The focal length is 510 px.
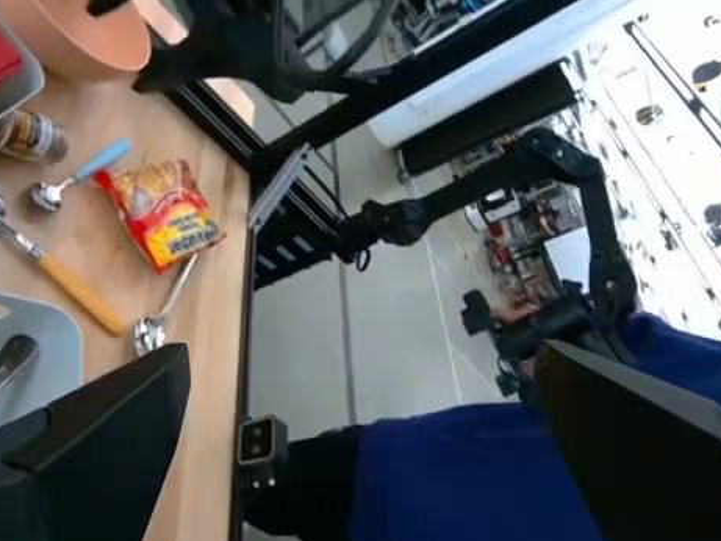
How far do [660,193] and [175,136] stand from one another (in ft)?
14.120

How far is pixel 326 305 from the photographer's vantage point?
2.648 m

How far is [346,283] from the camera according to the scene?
2.964m

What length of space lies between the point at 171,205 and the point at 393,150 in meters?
4.717

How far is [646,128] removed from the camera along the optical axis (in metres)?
4.266

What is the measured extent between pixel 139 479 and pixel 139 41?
560 millimetres

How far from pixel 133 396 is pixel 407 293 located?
3728 millimetres

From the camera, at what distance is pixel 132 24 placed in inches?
20.78

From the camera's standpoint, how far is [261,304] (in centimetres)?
214.5

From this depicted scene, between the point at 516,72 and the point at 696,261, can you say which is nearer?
the point at 696,261

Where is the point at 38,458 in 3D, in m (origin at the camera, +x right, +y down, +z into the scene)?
(-0.039, 0.023, 0.057)

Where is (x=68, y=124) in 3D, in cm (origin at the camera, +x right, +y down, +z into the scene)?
(-29.3, -14.6, 48.2)

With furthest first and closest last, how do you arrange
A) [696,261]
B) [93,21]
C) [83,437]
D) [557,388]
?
[696,261] → [93,21] → [557,388] → [83,437]

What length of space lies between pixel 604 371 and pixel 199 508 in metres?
0.458

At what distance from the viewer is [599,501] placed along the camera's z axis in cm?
9.1

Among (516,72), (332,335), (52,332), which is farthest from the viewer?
(516,72)

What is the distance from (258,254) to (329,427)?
5.030ft

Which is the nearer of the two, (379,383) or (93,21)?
(93,21)

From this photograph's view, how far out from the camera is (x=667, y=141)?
13.587 feet

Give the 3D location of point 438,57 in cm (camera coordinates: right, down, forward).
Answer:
(10.0, -27.8, 67.1)

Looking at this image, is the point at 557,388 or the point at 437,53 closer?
the point at 557,388

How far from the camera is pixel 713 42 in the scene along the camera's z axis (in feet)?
13.244

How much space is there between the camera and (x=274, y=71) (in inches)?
11.65
